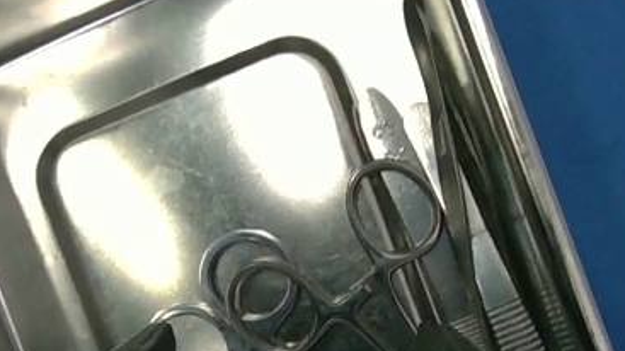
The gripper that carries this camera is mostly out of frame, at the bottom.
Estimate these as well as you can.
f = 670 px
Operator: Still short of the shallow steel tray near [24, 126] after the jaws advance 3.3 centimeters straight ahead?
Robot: yes
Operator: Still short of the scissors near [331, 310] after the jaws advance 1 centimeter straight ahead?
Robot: yes
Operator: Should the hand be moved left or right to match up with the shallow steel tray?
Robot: left
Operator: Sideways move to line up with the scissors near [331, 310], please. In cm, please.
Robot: 0.9 centimeters right
